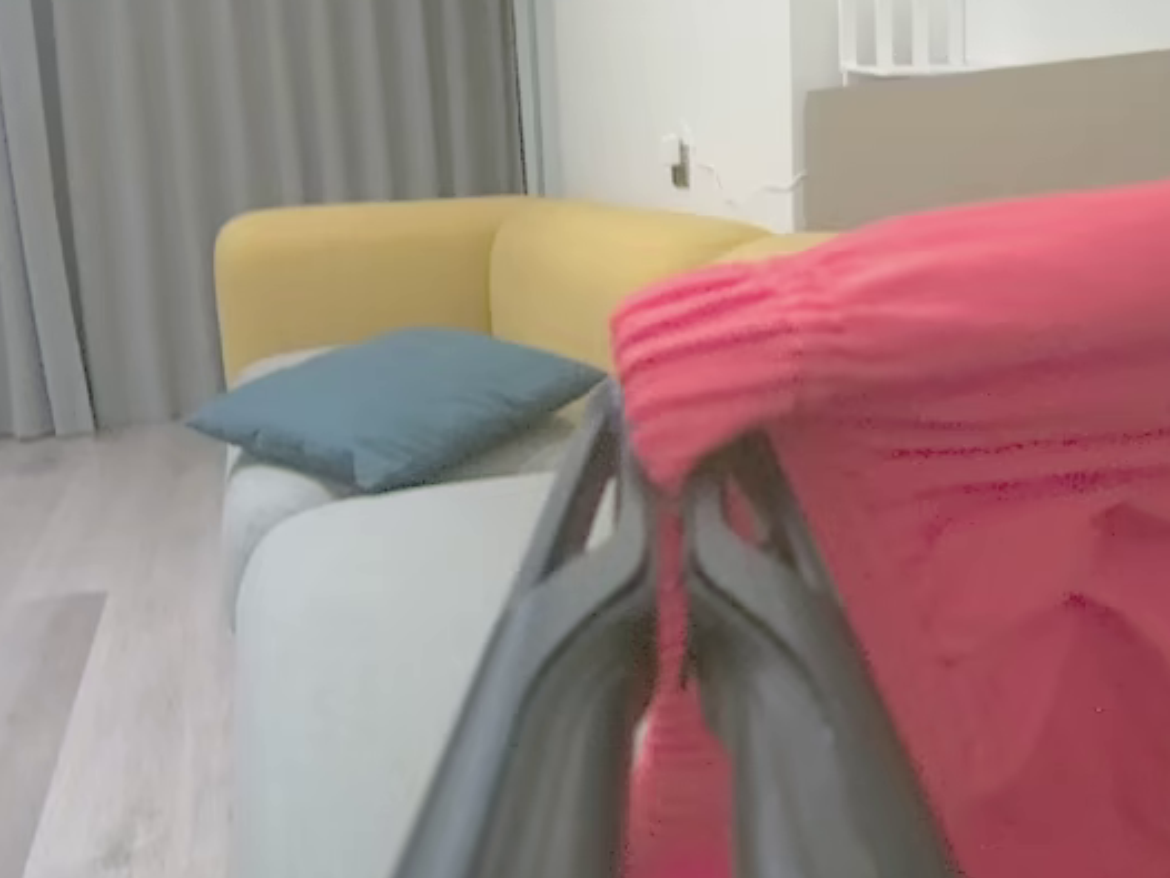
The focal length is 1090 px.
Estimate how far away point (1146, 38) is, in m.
1.464
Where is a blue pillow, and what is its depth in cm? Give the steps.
Pixel: (408, 398)
Opposite edges: (253, 454), (565, 359)
Span in pixels = √((565 − 253)² + (454 − 359)²) = 326 px
Actual span ≈ 49.0 cm
Distance from the camera = focal length × actual span ÷ span in pixels = 1090 × 49.0 ÷ 326 = 163.8 cm
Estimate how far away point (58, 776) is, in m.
1.440
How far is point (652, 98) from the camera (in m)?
2.474
